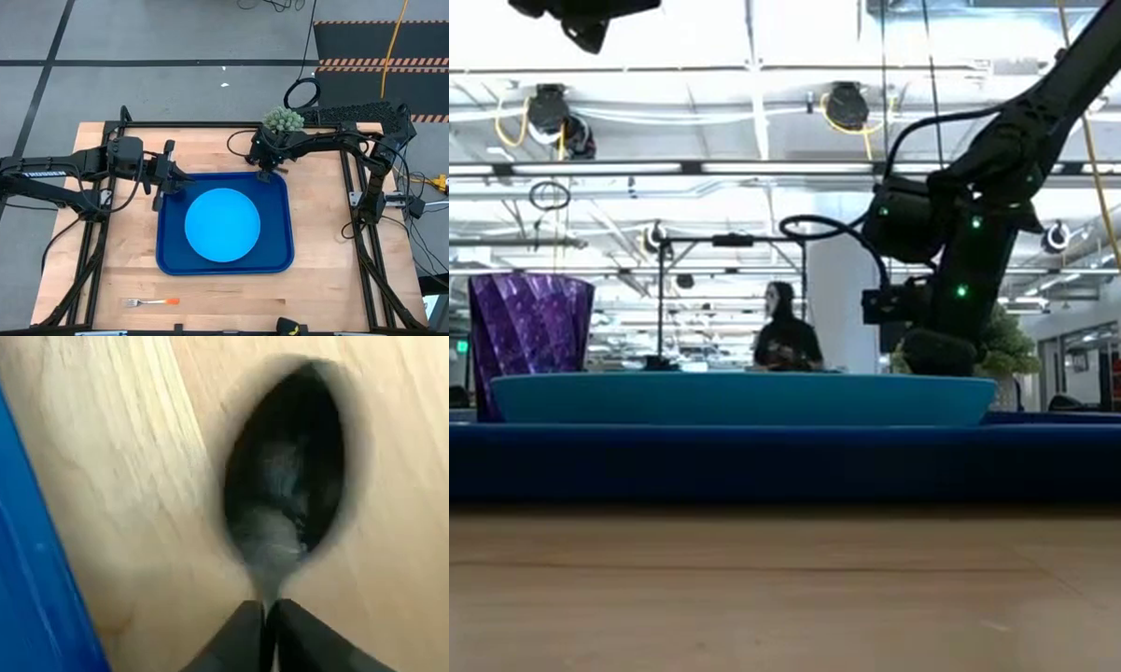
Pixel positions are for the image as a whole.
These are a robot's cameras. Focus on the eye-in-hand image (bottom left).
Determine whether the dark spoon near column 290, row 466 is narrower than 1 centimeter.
Nope
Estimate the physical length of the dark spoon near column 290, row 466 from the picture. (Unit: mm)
50
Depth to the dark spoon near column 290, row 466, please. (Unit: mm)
83
